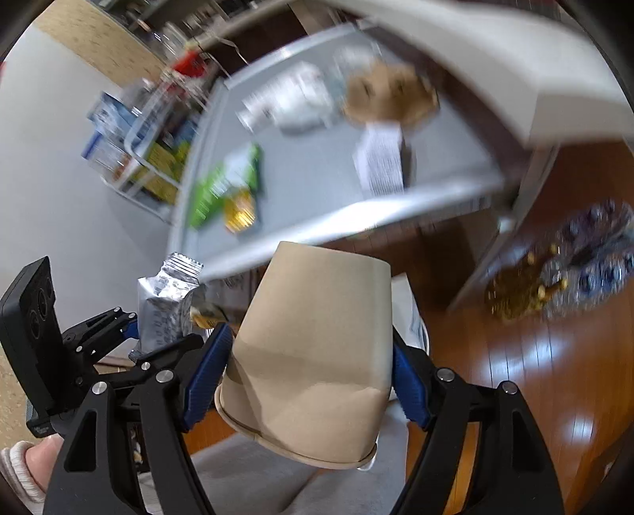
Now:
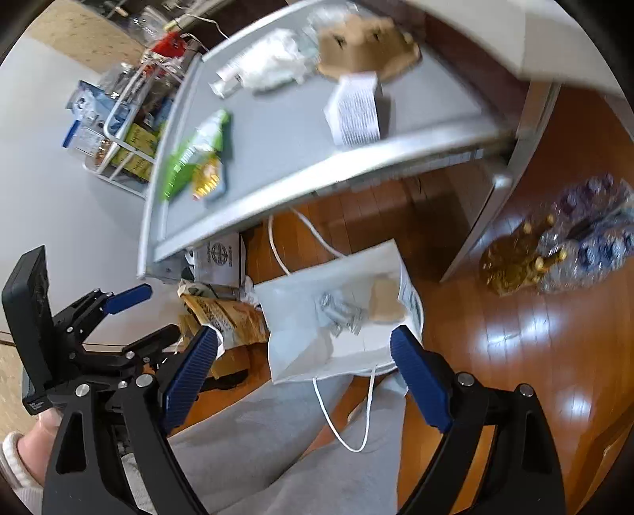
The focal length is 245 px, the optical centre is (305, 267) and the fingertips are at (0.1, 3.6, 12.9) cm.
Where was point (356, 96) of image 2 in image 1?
[383, 147]
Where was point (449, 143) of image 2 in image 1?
[463, 196]
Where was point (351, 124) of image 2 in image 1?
[377, 174]
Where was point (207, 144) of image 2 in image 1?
[240, 178]
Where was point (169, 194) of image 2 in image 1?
[200, 223]
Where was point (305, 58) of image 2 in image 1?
[332, 99]
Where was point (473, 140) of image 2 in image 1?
[483, 192]
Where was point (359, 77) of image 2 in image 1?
[384, 127]
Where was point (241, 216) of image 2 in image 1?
[273, 251]
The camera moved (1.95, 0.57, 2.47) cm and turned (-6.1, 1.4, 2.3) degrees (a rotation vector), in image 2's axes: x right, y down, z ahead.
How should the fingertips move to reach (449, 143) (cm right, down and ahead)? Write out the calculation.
In image 1: (463, 196)
Lens distortion: too large to triangulate
Depth: about 13.0 cm
Right of the camera: about 9.8 cm
Down from the camera: about -8.5 cm
Offset = (right, down, depth) - fingertips = (9.8, -8.5, 13.0) - (0.1, 3.6, 12.9) = (9.7, -12.1, 0.1) cm
Between the fingers? no
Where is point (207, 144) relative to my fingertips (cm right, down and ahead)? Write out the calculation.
In image 1: (240, 178)
Lens distortion: too large to triangulate
Depth: about 22.1 cm
Right of the camera: about -10.5 cm
Down from the camera: about -13.1 cm
Offset = (right, down, depth) - fingertips = (-10.5, -13.1, 22.1) - (0.1, 3.6, 12.9) = (-10.6, -16.7, 9.2) cm
Between the fingers? no
